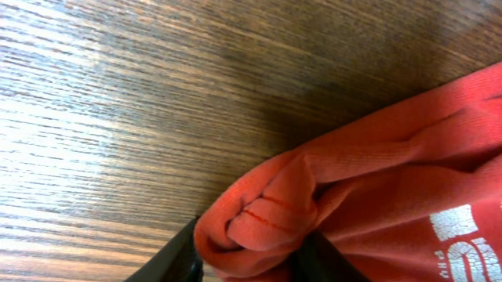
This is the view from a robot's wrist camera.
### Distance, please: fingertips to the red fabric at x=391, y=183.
Around 5.4 centimeters.

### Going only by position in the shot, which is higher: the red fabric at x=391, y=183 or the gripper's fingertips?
The red fabric at x=391, y=183.

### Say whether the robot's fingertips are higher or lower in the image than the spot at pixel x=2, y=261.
Higher.

